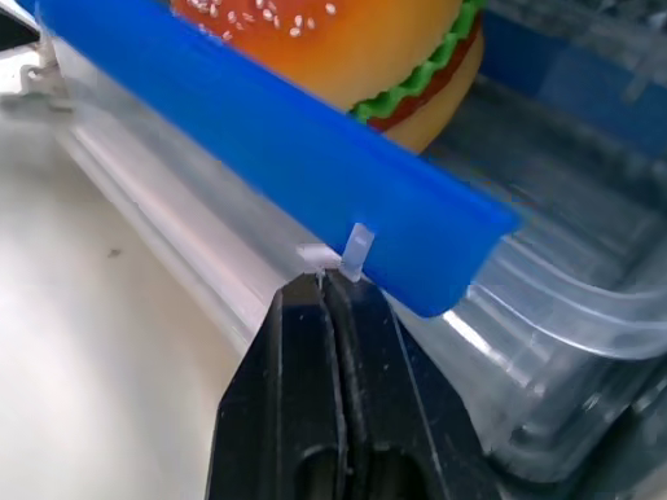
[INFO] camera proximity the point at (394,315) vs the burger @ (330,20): The point at (394,315).
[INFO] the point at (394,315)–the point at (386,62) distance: 8.1 centimeters.
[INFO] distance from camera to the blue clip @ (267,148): 10.1 centimeters.
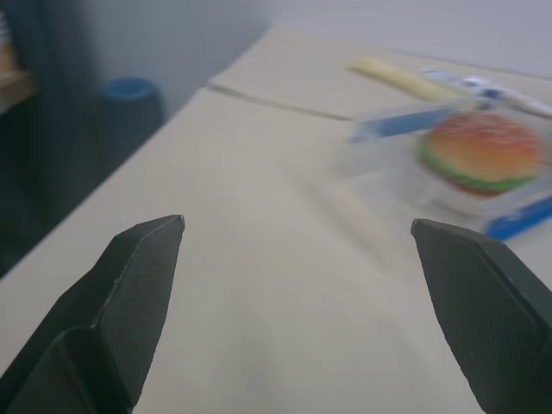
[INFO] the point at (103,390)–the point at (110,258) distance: 2.4 centimeters.
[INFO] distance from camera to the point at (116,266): 6.6 centimeters.
